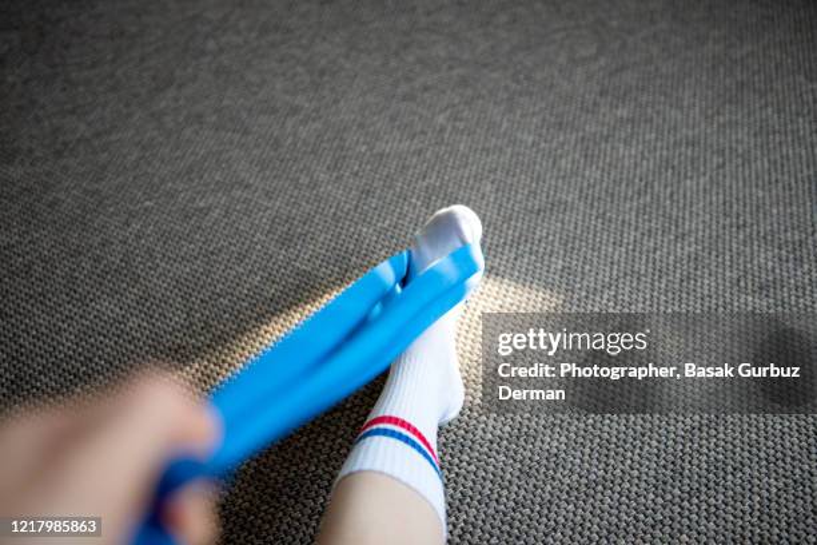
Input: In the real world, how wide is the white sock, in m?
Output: 0.09 m
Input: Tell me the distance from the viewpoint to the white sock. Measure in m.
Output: 1.27 m
